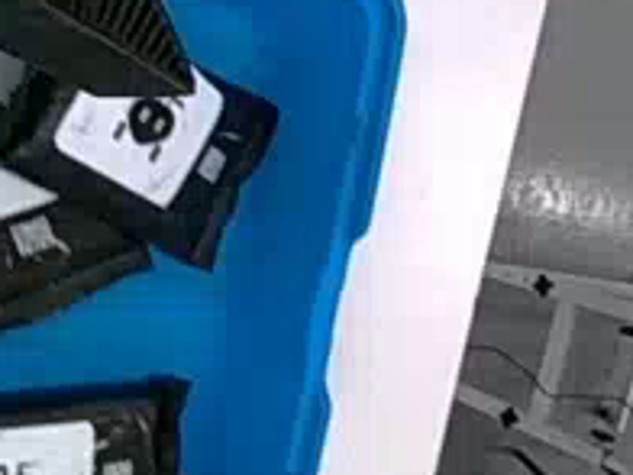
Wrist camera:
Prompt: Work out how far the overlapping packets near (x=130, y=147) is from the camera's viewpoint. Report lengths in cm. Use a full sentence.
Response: Measured from the camera, the overlapping packets near (x=130, y=147) are 29.9 cm away.

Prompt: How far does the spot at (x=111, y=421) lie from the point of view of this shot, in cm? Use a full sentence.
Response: The distance between the lens and the spot at (x=111, y=421) is 34.0 cm.

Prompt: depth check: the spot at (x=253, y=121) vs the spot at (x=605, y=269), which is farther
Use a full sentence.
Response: Of the spot at (x=253, y=121) and the spot at (x=605, y=269), the more remote from the camera is the spot at (x=605, y=269).

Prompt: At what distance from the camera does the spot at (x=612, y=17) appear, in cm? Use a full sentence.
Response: The spot at (x=612, y=17) appears at a camera distance of 182.6 cm.

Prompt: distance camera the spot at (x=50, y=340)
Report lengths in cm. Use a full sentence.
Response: The camera depth at the spot at (x=50, y=340) is 34.6 cm.

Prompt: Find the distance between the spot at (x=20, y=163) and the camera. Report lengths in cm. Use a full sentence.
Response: Measured from the camera, the spot at (x=20, y=163) is 27.1 cm away.

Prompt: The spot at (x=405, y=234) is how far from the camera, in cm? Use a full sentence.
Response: From the lens, the spot at (x=405, y=234) is about 46.7 cm away.

